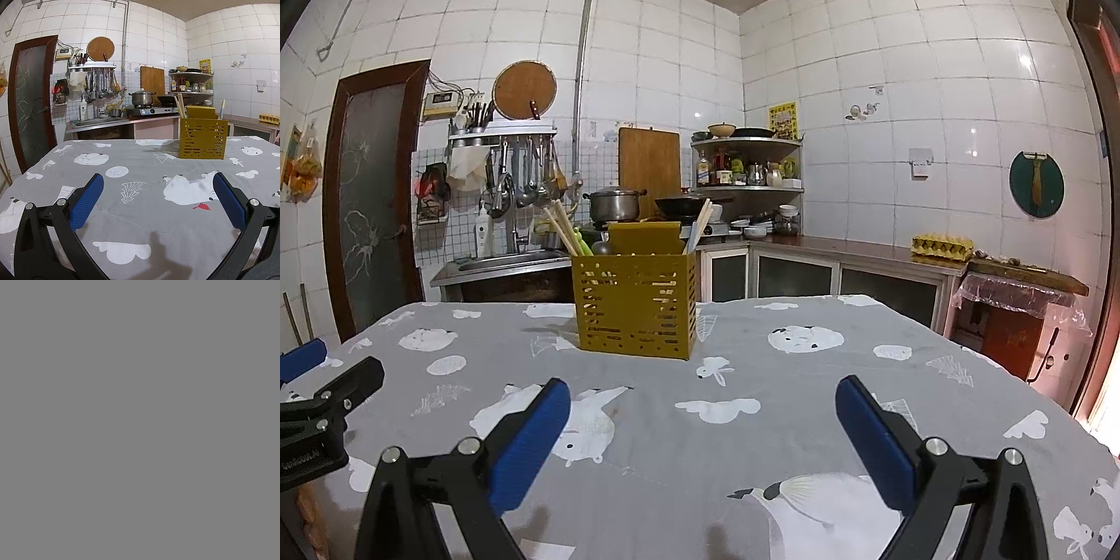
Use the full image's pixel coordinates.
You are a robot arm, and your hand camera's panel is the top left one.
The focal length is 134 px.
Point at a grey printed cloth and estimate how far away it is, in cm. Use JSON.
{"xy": [144, 168], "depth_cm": 35.6}
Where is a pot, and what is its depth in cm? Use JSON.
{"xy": [142, 98], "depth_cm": 142.4}
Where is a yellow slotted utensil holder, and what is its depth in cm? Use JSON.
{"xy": [202, 139], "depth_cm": 39.5}
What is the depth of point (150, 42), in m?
1.700
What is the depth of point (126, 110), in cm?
157.9
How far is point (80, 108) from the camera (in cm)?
131.8
